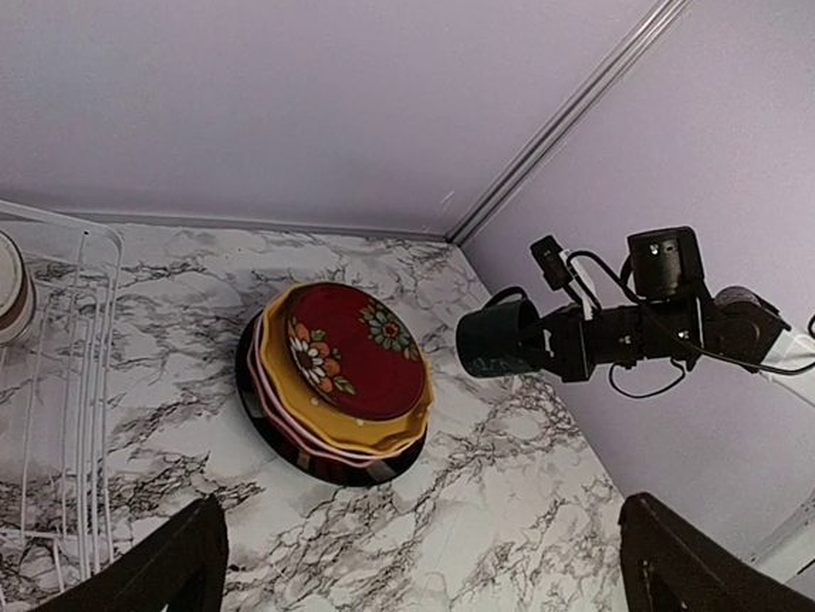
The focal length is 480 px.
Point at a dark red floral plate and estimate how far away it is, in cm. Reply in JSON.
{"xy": [354, 350], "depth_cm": 48.0}
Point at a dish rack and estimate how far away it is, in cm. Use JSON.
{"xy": [31, 480], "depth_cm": 25.5}
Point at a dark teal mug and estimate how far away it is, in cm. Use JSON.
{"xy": [489, 348], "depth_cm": 53.5}
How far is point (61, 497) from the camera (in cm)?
26.3
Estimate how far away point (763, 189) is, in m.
0.595
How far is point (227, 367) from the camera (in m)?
0.444
